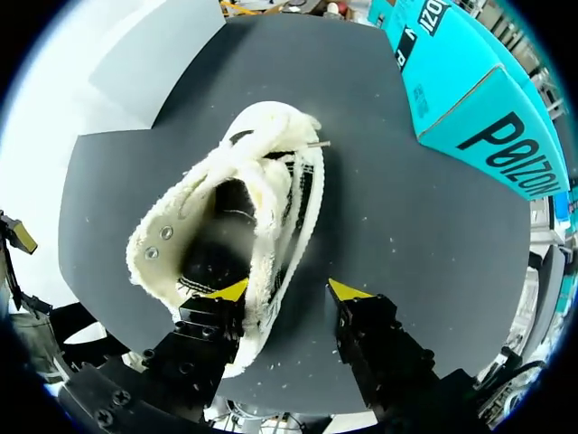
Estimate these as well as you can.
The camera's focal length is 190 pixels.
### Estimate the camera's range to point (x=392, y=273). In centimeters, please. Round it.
17 centimeters from the camera.

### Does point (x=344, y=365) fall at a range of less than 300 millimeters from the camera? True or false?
True.

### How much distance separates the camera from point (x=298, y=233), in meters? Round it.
I'd say 0.14 meters.

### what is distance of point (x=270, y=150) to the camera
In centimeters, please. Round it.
It's roughly 11 centimeters from the lens.

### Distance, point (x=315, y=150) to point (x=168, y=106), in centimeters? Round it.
The distance is about 24 centimeters.

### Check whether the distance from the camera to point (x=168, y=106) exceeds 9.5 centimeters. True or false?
True.

